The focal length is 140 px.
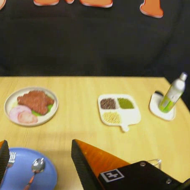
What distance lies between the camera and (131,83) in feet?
2.26

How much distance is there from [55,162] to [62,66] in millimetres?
551

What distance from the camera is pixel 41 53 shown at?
2.063 ft

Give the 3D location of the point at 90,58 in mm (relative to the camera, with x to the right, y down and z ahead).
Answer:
(-13, -210, 689)

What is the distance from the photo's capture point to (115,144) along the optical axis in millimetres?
392

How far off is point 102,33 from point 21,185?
0.72m

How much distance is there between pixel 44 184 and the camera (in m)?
0.25

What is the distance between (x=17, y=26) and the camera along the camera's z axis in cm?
50.0

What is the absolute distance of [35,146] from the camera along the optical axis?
0.34 meters

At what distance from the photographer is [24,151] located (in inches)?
11.88

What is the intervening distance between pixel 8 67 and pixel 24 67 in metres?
0.10

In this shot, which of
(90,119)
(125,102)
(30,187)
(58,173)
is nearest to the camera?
(30,187)

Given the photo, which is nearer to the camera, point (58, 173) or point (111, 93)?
point (58, 173)

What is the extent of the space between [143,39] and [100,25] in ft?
0.81

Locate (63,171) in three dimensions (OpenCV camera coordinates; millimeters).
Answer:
(-58, 227, 297)

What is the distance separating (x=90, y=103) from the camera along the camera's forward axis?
1.742ft

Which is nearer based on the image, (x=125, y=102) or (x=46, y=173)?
(x=46, y=173)
